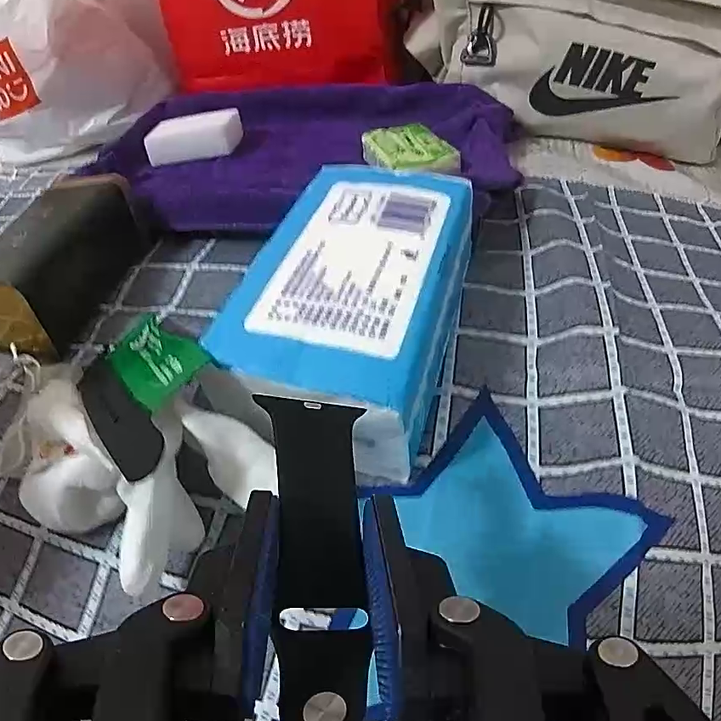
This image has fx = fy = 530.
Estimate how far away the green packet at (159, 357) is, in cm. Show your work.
Physical span ≈ 3.1 cm
Opposite edges: (126, 388), (183, 336)
Span in the image = √((183 - 126)² + (388 - 336)²) = 77 px
Distance from the camera = focal length × physical span / span in the image = 530 × 3.1 / 77 = 21.3 cm
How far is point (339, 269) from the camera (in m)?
0.223
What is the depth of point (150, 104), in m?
0.500
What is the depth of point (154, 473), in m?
0.181
